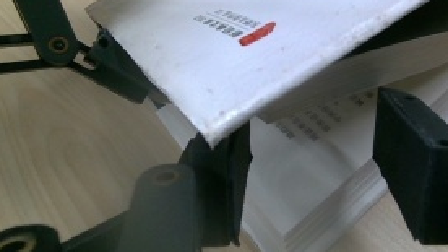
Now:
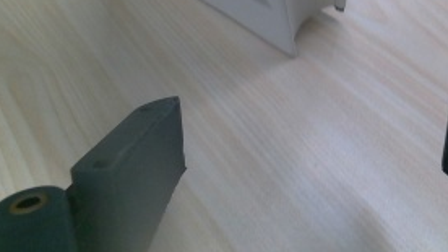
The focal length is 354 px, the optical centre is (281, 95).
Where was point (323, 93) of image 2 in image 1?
hidden
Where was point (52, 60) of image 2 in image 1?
[104, 125]
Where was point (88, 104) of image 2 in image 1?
[148, 167]
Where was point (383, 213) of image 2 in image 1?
out of view
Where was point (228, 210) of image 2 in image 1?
out of view
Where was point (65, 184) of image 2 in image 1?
out of view
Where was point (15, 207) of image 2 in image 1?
on the gripper
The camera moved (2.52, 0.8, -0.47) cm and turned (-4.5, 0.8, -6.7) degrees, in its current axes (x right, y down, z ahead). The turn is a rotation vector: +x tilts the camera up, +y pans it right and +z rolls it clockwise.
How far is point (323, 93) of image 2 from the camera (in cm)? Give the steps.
Match in image 1: hidden, so can't triangulate
Depth by eye ≈ 16.9 cm
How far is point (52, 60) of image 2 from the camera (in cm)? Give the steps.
Match in image 1: (104, 125)
Lens distortion: small
With the camera's turn undone = (104, 125) rotated by (4.5, -0.8, 6.7) degrees = (97, 76)
Parallax in x = 97 − 52 = 45 px
Pixels from centre = 97 − 281 = -184 px
Depth = (focal length × move right − pixels from centre × move ahead) ÷ parallax = (354 × 2.52 − (-184) × (-0.47)) ÷ 45 = (892.08 − 86.48) ÷ 45 = 805.6 ÷ 45 = 17.9 cm
